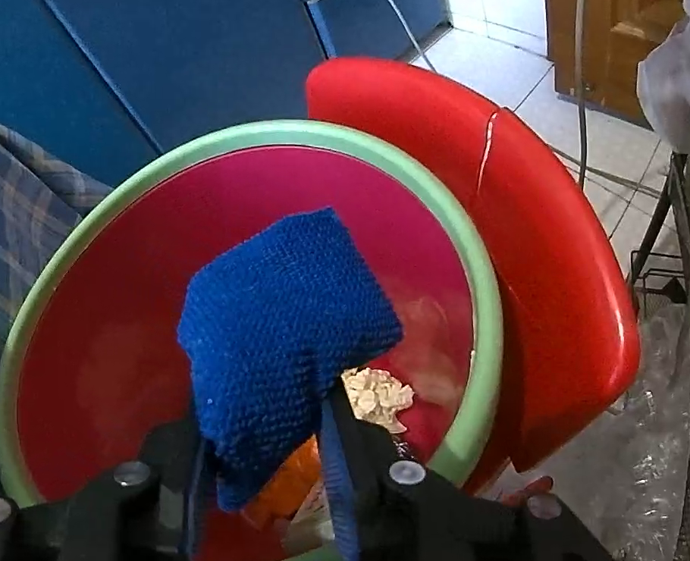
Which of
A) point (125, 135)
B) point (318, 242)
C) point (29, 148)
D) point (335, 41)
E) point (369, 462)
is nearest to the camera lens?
point (369, 462)

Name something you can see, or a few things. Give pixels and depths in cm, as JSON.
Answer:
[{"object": "red chair", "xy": [549, 228], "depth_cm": 19.4}, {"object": "blue knitted cloth", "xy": [287, 304], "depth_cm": 11.4}]

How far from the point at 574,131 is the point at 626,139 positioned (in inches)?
4.36

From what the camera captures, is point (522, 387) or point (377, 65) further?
point (377, 65)

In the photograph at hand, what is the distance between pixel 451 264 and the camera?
216mm

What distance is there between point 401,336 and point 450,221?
0.09 m

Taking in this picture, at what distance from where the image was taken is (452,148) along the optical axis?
24.1 centimetres

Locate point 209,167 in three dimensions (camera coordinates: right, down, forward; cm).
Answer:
(-8.1, -6.9, 26.8)

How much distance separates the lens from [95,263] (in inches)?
9.90

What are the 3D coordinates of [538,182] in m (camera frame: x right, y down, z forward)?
(0.090, -0.043, 0.196)

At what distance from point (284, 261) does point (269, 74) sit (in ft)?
2.54

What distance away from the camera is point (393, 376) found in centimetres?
38.2

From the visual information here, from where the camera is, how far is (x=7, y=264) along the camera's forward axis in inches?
9.70

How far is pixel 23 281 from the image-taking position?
0.839 ft

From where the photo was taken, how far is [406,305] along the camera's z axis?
0.979ft

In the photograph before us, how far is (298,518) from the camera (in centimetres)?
27.1

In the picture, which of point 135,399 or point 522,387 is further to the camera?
point 135,399

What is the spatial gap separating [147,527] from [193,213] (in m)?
0.24
